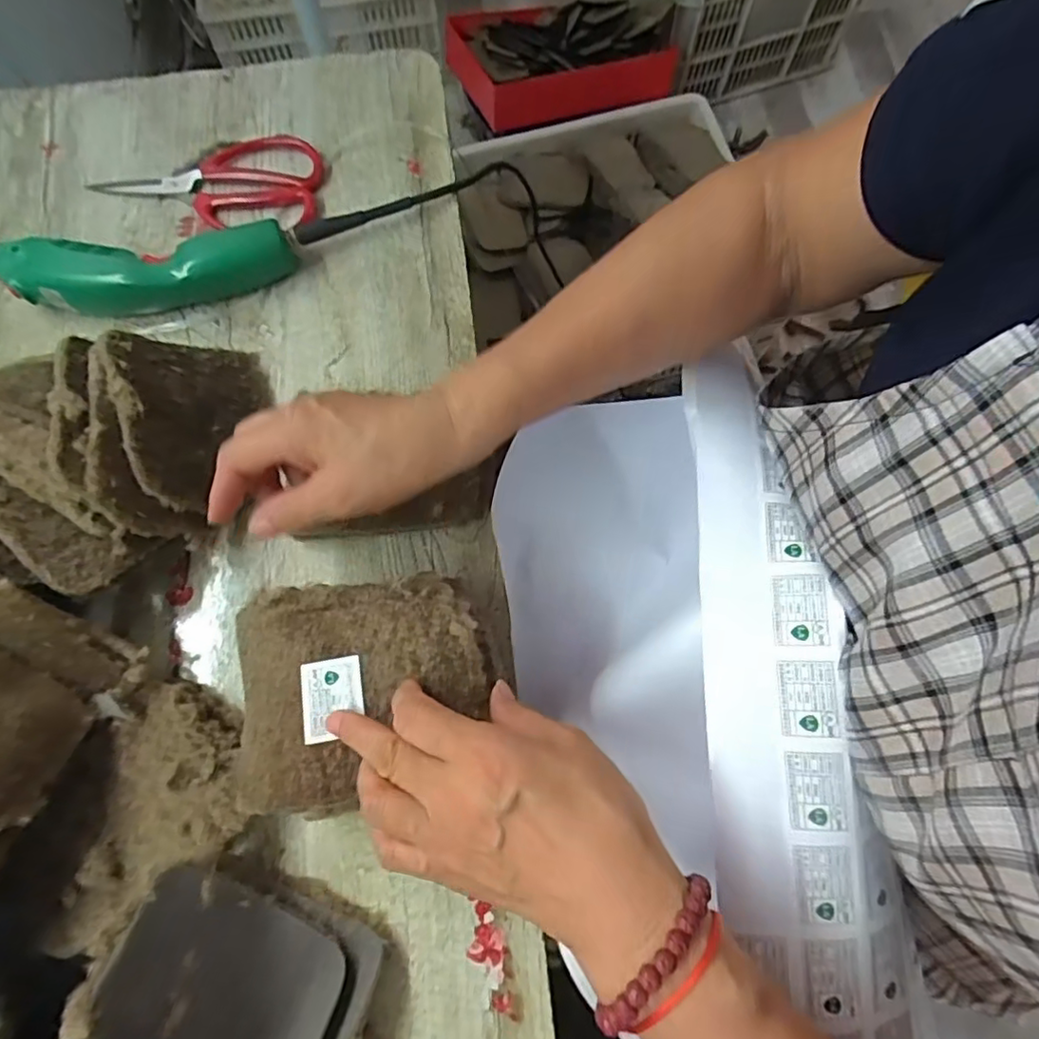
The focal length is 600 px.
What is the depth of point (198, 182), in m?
0.47
